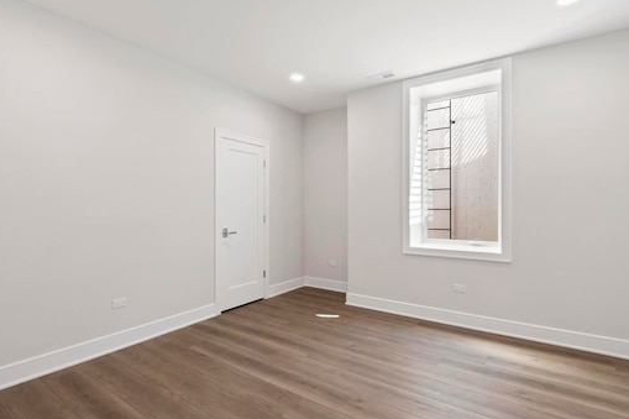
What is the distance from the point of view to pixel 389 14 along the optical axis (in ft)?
8.63

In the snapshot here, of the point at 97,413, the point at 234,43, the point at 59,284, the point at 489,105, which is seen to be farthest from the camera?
the point at 489,105

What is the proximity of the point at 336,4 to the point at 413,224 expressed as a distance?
2.60 meters

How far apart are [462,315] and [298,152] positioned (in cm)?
342

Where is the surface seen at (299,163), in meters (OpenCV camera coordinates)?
(-0.26, -0.78, 5.39)

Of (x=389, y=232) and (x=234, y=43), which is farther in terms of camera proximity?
(x=389, y=232)

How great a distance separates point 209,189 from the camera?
3.84m

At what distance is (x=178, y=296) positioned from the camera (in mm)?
3486

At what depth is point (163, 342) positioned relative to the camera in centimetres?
309

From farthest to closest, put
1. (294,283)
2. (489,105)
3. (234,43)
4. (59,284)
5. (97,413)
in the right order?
(294,283) > (489,105) > (234,43) > (59,284) > (97,413)

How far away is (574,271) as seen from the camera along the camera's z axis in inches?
119

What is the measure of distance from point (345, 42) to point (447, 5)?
0.94 meters

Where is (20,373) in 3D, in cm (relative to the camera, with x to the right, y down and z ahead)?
(-226, 126, 236)

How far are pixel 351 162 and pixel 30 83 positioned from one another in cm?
341

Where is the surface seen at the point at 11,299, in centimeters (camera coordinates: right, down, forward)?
(-231, 69, 235)

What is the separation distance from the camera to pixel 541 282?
3.16 meters

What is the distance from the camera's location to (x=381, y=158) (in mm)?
4180

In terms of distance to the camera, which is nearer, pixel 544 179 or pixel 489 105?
pixel 544 179

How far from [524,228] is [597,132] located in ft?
3.43

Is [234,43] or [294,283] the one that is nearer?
[234,43]

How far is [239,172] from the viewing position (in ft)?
14.0

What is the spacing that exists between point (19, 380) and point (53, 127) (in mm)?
1997

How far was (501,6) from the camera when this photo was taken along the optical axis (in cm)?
253
